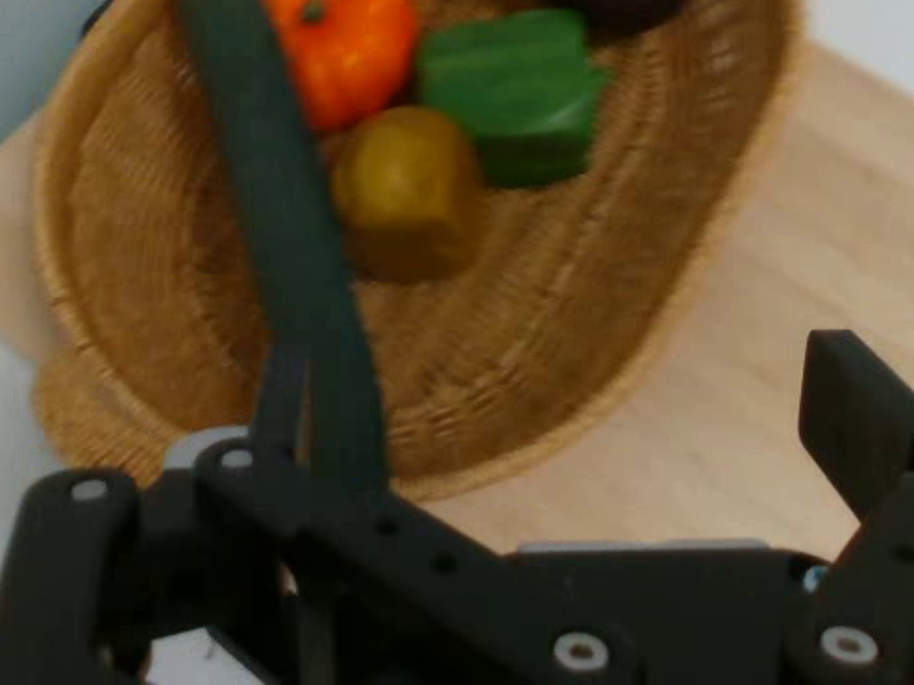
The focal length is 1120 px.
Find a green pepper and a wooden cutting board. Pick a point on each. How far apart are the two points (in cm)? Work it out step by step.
Green pepper: pixel (518, 91), depth ≈ 46.3 cm
Wooden cutting board: pixel (778, 260), depth ≈ 50.0 cm
Gap in the image plane ≈ 13.9 cm
Depth gap = 50.0 - 46.3 = 3.7 cm
Straight-line distance = √(gap in the image plane² + depth gap²) = √(13.9² + 3.7²) = 14.4 cm
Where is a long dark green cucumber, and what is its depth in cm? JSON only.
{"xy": [259, 167], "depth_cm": 42.2}
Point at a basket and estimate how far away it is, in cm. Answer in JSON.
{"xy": [148, 278], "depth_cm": 49.3}
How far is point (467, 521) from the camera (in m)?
0.45
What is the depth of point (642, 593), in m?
0.11
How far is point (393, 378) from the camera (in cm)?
47.6
